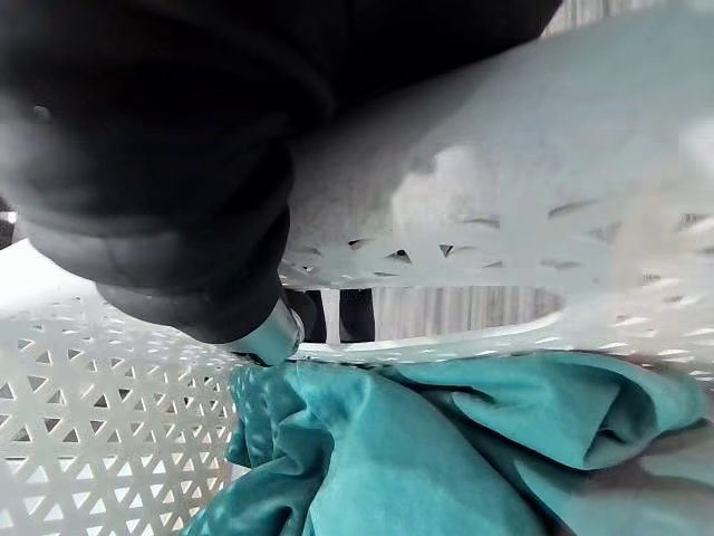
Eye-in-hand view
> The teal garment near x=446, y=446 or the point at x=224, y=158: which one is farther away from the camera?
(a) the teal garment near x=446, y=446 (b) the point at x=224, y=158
a
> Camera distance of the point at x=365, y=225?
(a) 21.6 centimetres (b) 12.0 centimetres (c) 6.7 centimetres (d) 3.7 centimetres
c
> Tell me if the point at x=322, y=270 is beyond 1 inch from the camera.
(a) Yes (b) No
a
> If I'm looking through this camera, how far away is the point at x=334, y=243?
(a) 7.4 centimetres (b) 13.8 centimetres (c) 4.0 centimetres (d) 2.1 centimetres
a
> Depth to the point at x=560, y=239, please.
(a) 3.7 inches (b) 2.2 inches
b
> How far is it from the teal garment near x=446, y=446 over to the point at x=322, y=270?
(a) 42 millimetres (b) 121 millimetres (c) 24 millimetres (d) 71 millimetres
d
